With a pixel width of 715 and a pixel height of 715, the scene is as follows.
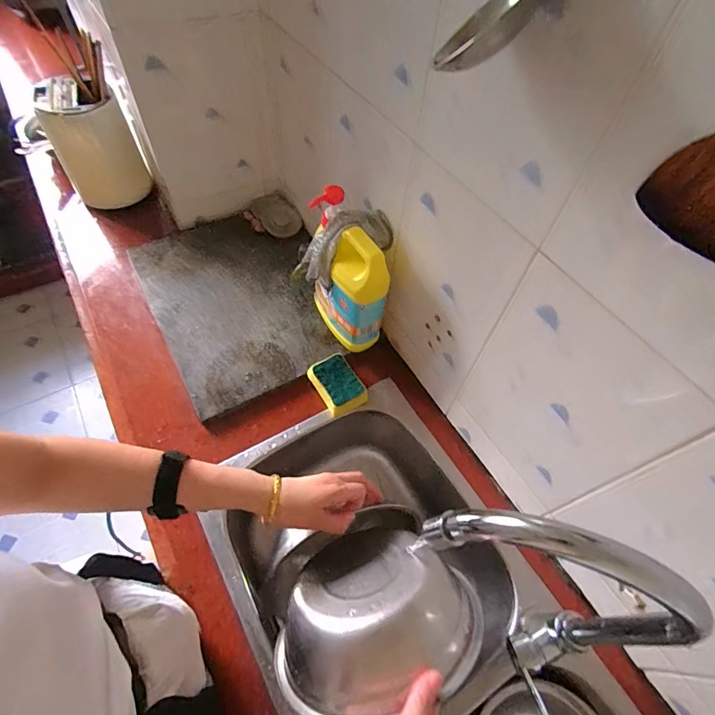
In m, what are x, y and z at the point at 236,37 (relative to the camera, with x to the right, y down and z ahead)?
(-0.206, -0.545, 0.703)

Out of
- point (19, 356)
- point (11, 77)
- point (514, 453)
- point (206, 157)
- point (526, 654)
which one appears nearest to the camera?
point (526, 654)

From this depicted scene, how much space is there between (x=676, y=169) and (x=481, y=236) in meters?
0.227

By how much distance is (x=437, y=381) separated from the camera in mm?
667

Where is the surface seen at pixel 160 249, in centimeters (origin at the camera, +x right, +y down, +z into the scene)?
(-39.2, -21.5, 82.0)

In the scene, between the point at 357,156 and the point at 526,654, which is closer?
the point at 526,654

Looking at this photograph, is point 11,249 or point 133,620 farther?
point 11,249

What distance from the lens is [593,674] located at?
54.3 centimetres

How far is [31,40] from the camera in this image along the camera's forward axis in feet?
3.964

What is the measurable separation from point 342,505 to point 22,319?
1.732 meters

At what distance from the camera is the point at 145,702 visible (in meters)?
0.347

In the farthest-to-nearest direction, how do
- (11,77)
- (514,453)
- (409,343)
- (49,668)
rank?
1. (11,77)
2. (409,343)
3. (514,453)
4. (49,668)

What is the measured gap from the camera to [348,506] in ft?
1.618

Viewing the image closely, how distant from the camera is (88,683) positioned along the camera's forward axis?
256 mm

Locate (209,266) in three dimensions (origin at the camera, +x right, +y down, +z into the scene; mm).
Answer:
(-297, -183, 827)

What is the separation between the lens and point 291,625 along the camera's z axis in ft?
1.433

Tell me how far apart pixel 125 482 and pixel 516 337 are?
1.423ft

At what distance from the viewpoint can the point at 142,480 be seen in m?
0.399

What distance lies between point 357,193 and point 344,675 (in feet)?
2.026

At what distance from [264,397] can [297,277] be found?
25.5cm

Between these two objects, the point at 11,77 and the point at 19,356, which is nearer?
the point at 11,77

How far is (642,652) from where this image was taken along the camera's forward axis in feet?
1.648

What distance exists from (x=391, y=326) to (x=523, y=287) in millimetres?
295
